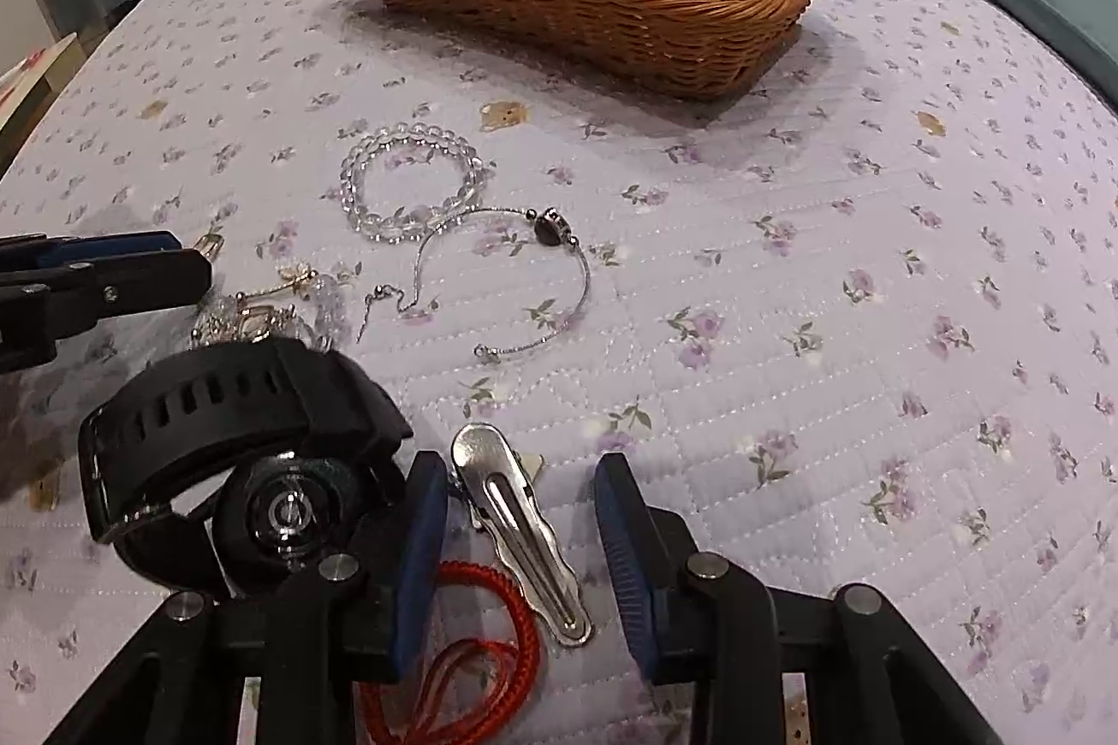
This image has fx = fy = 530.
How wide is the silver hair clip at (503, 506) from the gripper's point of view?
About 0.5 inches

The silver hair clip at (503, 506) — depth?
About 4.6 inches

